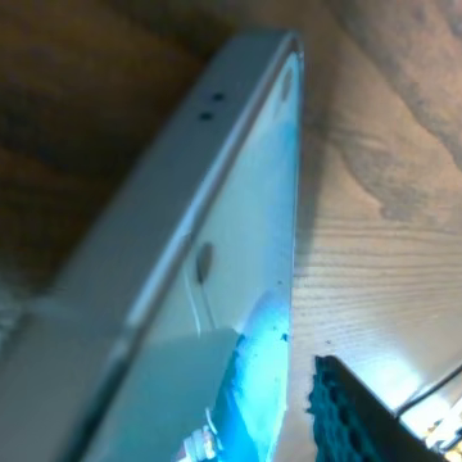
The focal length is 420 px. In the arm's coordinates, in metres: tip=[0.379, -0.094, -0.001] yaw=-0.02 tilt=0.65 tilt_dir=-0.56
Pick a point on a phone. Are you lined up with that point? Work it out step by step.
Phone: at (207, 257)
Going straight down, the gripper lands at: (207, 343)
Offset right in the picture ~ -0.006 m
Offset up in the picture ~ 0.047 m
Picture right, in the arm's axes = (cos(yaw), sin(yaw)) = (cos(-0.02), sin(-0.02)) = (1.000, -0.020)
Picture up, in the arm's axes = (-sin(yaw), cos(yaw)) = (0.020, 1.000)
Move = offset right * picture right + offset up * picture up = -0.006 * (1.000, -0.020) + 0.047 * (0.020, 1.000) = (-0.005, 0.047) m
Target = tip + move = (0.379, -0.094) + (-0.005, 0.047) = (0.374, -0.047) m
Length of the move = sqrt((-0.005)**2 + 0.047**2) = 0.047 m
Lined up (within 0.02 m)? 0.047 >= 0.02, so no
